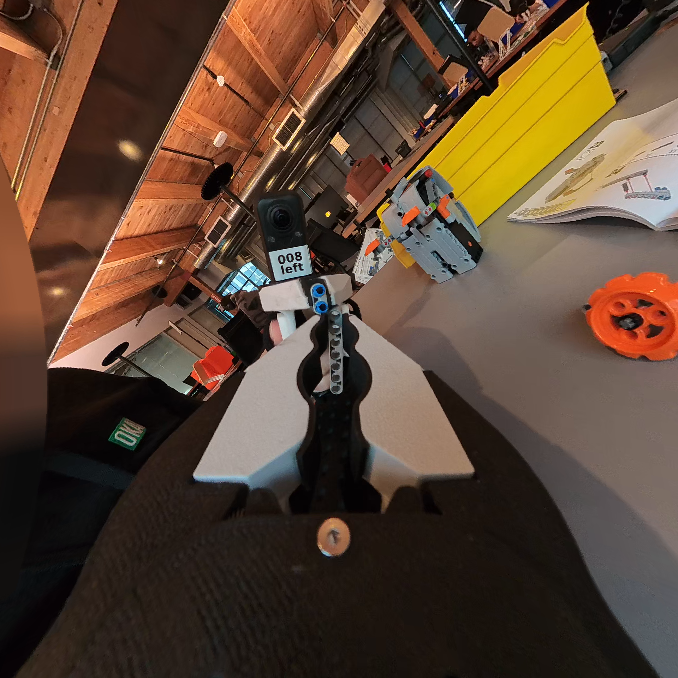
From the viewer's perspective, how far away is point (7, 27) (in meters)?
1.916

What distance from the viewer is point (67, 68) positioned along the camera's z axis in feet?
7.141

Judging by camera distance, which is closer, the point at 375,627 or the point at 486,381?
the point at 375,627

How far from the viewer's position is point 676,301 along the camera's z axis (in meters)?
0.113

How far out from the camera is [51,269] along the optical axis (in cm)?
305.8

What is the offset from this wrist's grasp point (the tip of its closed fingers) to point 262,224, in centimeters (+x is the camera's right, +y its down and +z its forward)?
(-6.9, -9.2, 10.9)

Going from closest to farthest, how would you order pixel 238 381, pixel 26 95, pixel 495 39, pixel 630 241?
pixel 238 381, pixel 630 241, pixel 26 95, pixel 495 39

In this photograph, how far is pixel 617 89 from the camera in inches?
12.81

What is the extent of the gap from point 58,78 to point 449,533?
3682 mm

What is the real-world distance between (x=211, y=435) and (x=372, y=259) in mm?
1598

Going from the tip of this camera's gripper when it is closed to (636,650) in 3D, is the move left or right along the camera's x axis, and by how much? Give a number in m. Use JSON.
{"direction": "right", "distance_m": 0.045}

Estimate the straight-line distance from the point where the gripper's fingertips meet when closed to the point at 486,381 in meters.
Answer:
0.122

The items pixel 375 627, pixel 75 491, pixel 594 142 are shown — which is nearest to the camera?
pixel 375 627

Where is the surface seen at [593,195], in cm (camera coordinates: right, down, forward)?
(19.0, -10.7, 21.2)

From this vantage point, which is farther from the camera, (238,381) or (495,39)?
(495,39)

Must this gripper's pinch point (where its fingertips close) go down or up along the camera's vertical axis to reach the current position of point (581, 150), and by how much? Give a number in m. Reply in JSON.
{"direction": "up", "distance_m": 0.195}

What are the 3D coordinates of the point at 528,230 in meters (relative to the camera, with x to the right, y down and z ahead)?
(0.192, -0.110, 0.289)

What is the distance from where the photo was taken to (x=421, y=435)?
0.240 feet

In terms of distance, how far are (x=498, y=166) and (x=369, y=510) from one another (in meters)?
0.408

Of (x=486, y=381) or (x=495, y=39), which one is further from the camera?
(x=495, y=39)

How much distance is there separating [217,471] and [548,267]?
0.269 meters

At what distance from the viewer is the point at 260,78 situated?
493.5 centimetres

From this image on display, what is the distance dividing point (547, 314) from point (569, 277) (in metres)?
0.034

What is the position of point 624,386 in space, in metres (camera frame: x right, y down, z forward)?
(0.133, 0.022, 0.132)

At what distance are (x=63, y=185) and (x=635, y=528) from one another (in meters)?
3.970

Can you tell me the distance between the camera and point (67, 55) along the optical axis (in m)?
2.144

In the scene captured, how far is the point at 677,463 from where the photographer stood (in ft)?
0.339
